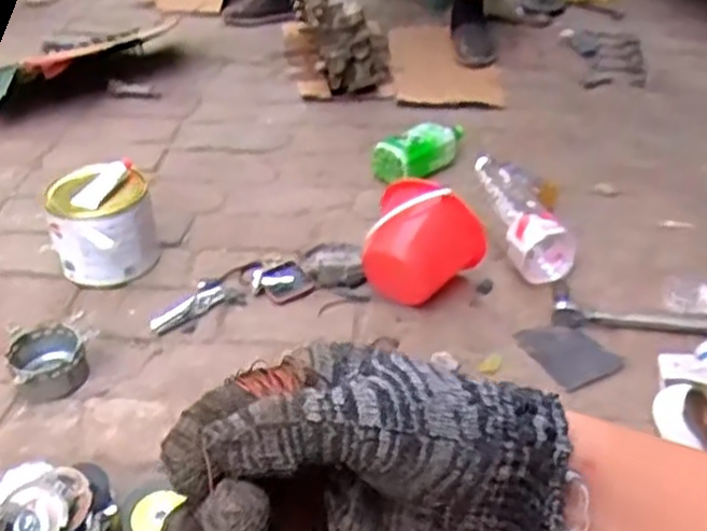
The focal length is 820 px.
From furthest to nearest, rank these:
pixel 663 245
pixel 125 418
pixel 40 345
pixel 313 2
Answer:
pixel 313 2 → pixel 663 245 → pixel 40 345 → pixel 125 418

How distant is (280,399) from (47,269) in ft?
3.95

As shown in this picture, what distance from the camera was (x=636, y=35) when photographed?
2.23 metres

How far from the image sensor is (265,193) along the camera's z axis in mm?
1550

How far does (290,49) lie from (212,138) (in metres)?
0.51

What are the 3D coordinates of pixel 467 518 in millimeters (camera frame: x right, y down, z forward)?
(39, 87, 281)

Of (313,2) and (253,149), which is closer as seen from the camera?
(253,149)

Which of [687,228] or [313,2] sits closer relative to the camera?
[687,228]

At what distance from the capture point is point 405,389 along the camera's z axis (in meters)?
0.28

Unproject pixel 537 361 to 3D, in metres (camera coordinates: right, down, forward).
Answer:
(0.264, 0.138, 1.172)

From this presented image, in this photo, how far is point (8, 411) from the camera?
44.29 inches

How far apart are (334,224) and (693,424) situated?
0.68 meters

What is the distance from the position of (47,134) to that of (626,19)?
62.75 inches

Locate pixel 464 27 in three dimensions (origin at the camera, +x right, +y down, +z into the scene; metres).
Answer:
(0.294, -0.630, 2.183)

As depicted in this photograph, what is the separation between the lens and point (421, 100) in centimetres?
190.8

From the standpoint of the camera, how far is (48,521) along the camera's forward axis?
0.89 metres

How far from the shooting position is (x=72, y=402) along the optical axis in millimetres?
1127

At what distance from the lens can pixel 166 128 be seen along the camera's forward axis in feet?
5.98

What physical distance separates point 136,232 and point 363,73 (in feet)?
2.61

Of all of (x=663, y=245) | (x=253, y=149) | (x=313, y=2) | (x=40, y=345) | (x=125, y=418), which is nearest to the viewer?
(x=125, y=418)

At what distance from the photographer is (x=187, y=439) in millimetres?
266

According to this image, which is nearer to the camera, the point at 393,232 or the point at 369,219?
the point at 393,232

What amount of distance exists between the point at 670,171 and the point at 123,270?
1.03 m
